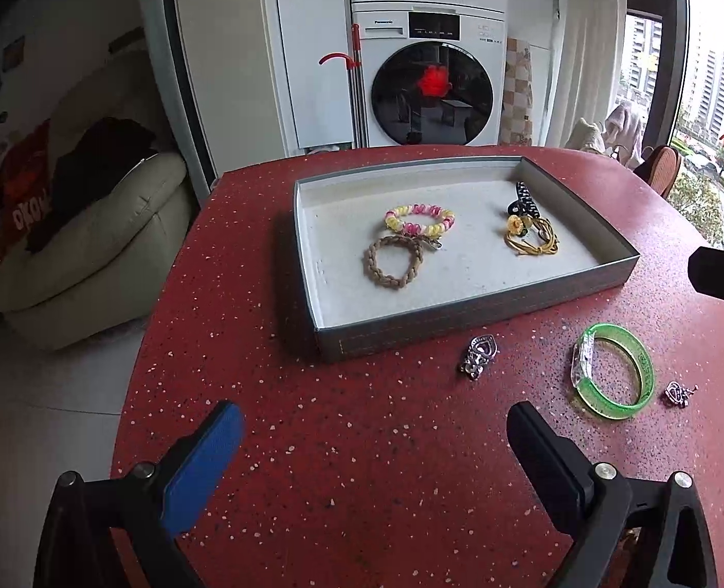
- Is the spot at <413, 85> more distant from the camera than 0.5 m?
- yes
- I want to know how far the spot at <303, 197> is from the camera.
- 0.338 m
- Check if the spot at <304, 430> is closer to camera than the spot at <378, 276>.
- yes
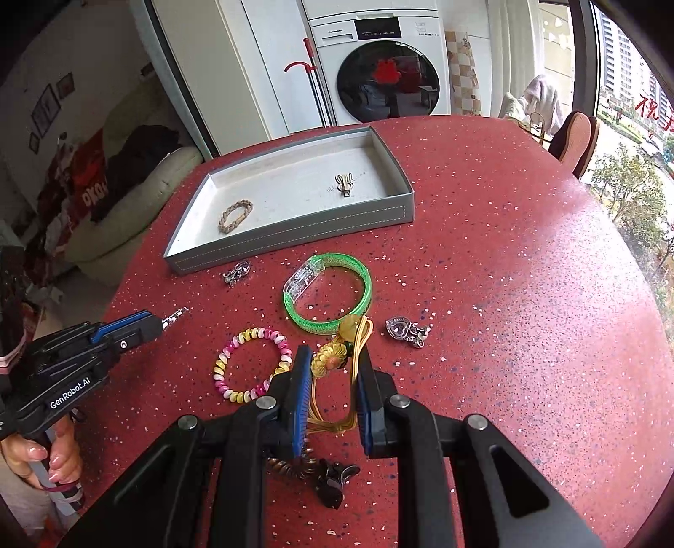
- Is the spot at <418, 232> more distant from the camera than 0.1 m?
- yes
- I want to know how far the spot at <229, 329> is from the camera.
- 0.229 m
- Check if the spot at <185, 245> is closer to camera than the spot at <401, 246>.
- no
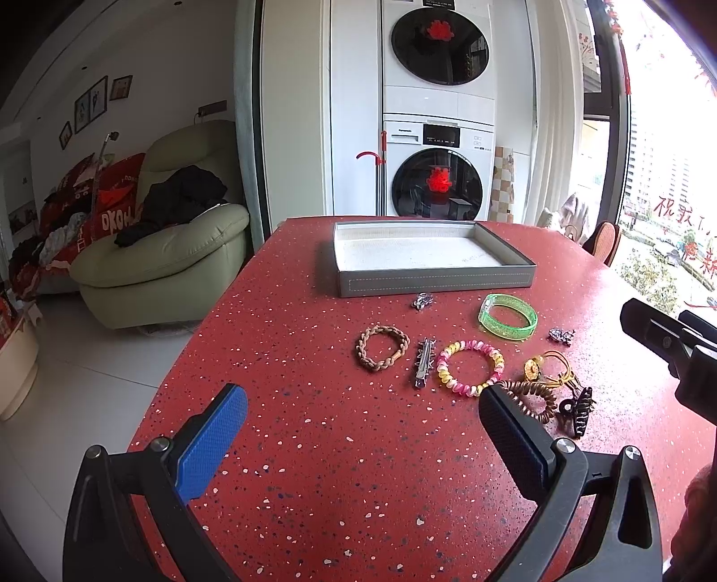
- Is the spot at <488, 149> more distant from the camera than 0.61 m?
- yes
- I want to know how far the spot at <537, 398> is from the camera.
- 0.204 m
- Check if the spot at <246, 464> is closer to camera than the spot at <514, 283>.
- yes
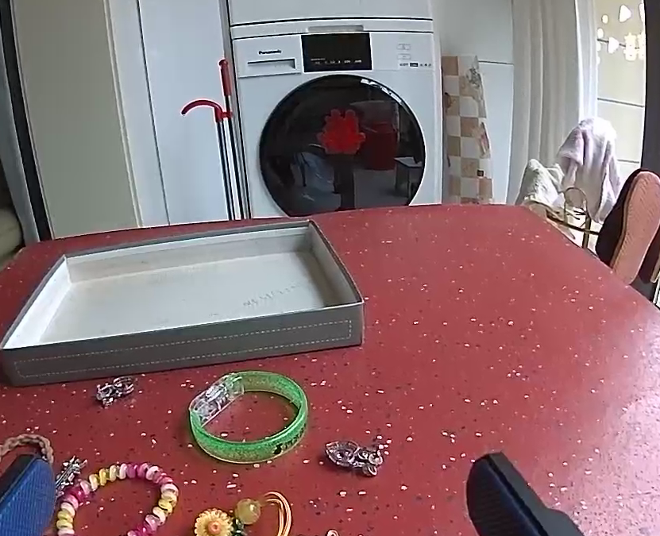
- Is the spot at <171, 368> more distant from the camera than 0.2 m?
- yes
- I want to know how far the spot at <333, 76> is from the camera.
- 1.351 m
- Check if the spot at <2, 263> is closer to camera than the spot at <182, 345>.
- no
